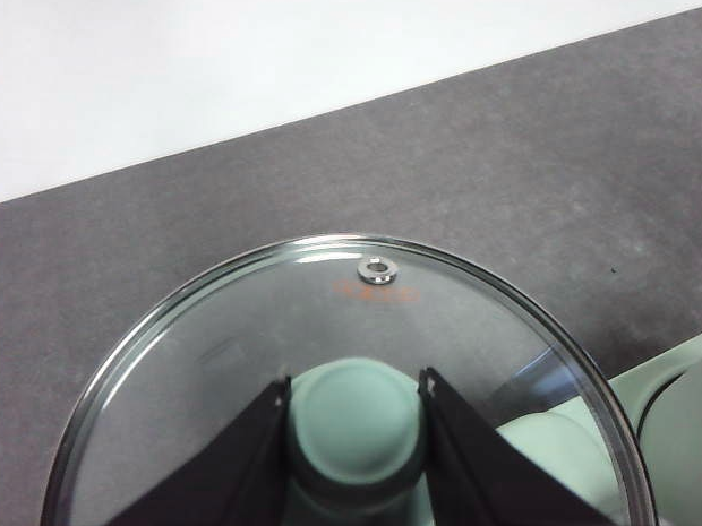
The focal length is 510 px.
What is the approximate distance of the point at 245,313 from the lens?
0.553 feet

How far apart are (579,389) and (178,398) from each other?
0.122 meters

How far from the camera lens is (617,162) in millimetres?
519

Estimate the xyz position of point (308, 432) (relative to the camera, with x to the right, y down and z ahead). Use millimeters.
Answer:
(-9, 34, 104)

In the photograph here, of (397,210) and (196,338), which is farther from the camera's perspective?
(397,210)

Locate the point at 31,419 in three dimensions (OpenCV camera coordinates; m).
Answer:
(-0.222, 0.108, 0.360)

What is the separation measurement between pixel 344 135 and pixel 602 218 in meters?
0.264

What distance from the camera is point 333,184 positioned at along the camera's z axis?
496mm

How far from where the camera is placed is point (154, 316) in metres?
0.166

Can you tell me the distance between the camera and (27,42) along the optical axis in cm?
37.4

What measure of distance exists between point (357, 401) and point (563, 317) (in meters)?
0.353

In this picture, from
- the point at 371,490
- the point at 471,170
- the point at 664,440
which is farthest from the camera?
the point at 471,170

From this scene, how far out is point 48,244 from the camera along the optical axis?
0.446 metres

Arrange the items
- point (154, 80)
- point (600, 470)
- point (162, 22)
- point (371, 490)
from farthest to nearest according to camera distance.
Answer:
1. point (154, 80)
2. point (162, 22)
3. point (600, 470)
4. point (371, 490)

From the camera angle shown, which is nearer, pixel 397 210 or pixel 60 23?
pixel 60 23

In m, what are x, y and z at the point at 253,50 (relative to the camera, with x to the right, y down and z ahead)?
(-0.087, -0.189, 0.460)

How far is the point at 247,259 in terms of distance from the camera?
0.591ft

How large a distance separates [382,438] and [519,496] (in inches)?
1.43

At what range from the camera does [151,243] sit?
449 mm

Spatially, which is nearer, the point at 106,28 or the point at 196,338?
the point at 196,338

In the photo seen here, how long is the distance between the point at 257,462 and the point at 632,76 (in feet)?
2.195

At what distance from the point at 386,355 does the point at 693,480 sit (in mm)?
190

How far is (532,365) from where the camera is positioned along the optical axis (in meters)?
0.165
